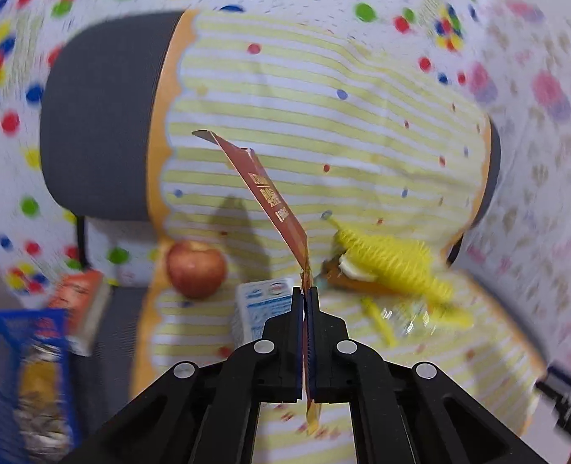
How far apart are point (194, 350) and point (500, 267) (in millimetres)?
785

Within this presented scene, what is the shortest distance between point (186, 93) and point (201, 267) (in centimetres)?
20.2

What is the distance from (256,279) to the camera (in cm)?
36.6

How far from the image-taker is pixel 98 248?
16.42 inches

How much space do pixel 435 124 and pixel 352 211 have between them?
0.214 metres

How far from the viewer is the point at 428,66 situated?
0.465 meters

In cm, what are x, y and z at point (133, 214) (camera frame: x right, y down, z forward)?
(-19.4, -2.2, 28.4)

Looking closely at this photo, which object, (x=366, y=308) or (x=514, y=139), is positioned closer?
(x=366, y=308)

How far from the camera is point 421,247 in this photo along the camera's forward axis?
409 millimetres

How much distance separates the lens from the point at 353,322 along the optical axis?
11.97 inches

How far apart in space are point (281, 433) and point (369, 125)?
1.173ft

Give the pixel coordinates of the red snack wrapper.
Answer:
[267, 195]

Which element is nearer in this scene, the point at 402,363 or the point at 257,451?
the point at 257,451

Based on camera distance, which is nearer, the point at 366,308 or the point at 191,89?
the point at 191,89

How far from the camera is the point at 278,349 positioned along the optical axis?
0.080m

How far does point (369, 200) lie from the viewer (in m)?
0.350

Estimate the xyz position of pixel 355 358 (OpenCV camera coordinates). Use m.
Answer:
(0.021, 0.040, 0.071)

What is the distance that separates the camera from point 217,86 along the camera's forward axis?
24.4 cm
